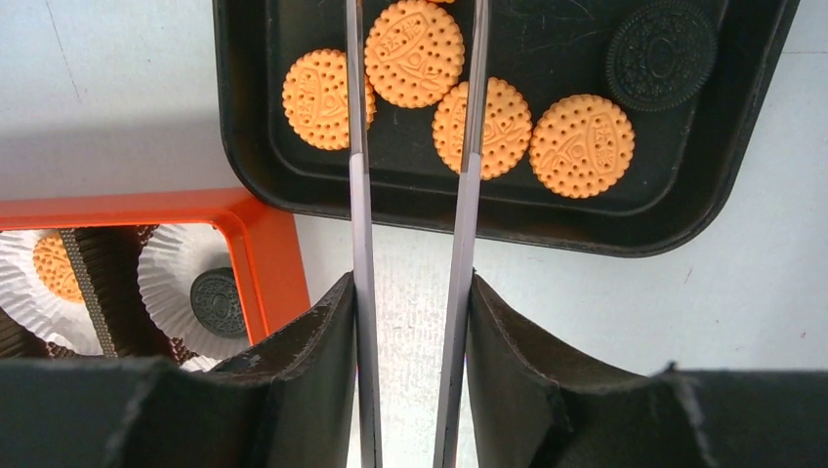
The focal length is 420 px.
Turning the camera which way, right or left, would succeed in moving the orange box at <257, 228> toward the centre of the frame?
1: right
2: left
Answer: 2
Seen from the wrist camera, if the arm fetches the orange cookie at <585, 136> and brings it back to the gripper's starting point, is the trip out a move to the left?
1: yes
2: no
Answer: 2
